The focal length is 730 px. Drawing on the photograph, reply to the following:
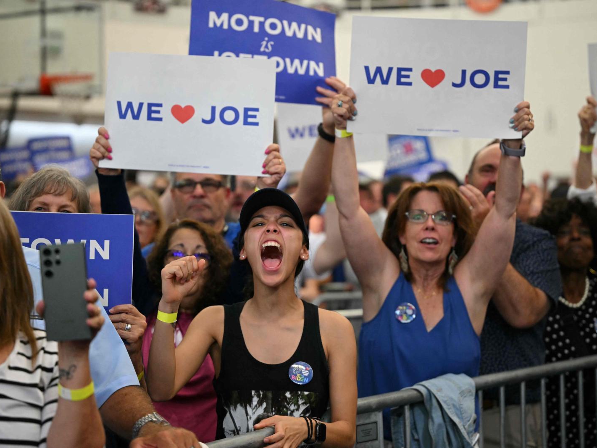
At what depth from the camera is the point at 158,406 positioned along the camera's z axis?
303 cm

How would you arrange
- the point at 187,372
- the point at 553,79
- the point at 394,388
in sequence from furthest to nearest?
1. the point at 553,79
2. the point at 394,388
3. the point at 187,372

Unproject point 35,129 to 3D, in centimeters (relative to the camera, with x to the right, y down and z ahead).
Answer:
(-682, -246, 1903)

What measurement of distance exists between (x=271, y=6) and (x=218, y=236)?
134 centimetres

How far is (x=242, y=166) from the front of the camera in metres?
3.45

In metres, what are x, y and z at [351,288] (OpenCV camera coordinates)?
(0.62, 0.77, 8.61)

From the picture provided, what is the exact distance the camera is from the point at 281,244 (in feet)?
9.14

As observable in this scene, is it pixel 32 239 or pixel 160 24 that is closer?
pixel 32 239

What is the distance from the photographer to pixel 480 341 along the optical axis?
3.79 meters

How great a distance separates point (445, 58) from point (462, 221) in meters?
0.80

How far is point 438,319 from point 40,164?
7.57 meters

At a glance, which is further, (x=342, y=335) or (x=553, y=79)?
(x=553, y=79)

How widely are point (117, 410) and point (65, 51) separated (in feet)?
46.7

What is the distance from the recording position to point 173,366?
8.47 feet

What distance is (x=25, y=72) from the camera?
1455cm

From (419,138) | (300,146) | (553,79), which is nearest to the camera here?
(300,146)

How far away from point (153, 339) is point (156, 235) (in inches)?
90.4

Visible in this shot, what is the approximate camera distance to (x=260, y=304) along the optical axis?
2.80 metres

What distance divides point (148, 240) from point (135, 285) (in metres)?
1.61

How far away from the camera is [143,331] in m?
2.67

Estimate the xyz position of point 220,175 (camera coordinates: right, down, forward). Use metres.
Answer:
(-0.47, -0.29, 4.39)

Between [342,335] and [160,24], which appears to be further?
[160,24]

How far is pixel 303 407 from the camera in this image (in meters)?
2.60
